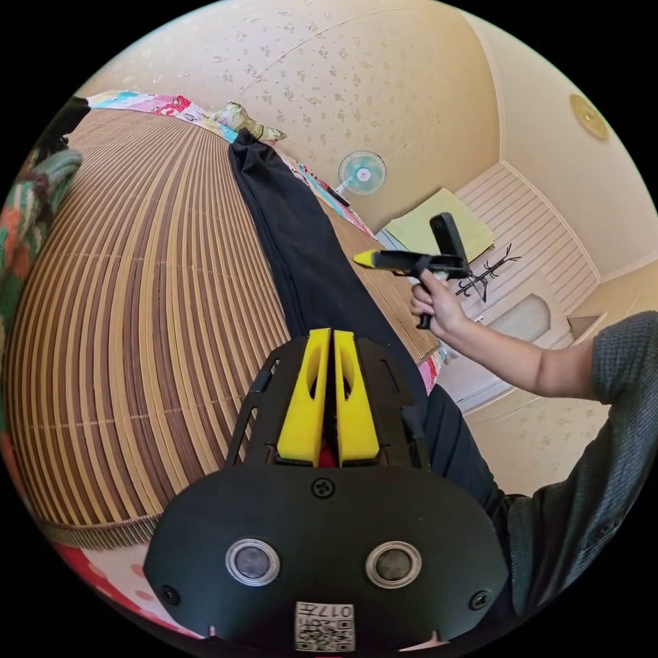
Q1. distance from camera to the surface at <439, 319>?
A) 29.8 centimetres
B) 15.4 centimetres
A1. A

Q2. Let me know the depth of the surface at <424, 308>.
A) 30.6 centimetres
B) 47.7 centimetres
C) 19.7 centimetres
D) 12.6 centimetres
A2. A

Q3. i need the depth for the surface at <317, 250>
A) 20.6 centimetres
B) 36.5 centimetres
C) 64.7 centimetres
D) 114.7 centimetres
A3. B

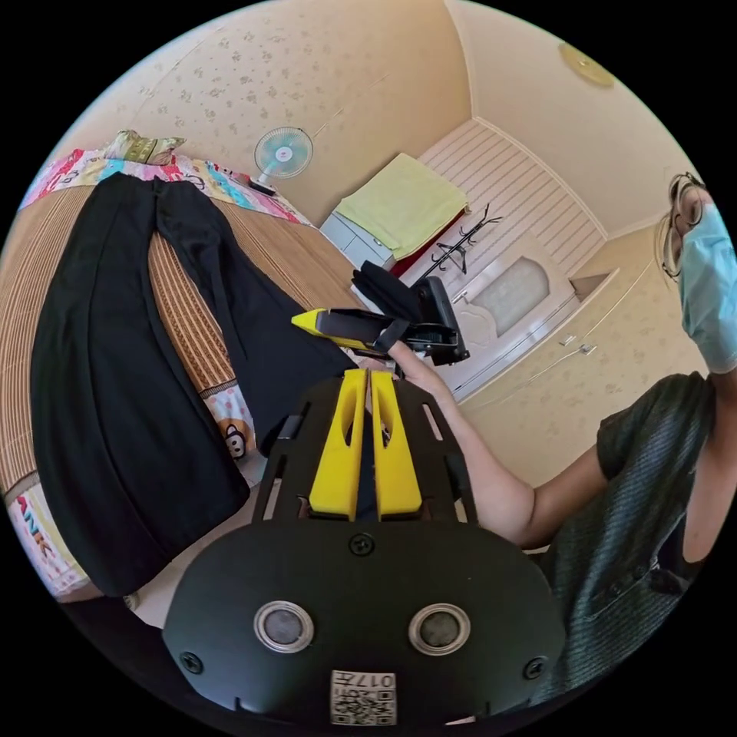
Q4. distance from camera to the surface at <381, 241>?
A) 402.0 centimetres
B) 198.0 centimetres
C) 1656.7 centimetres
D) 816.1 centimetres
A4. B

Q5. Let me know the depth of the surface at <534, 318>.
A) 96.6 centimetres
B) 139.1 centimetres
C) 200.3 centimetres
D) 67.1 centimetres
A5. C

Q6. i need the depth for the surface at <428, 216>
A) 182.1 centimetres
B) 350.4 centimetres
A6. A

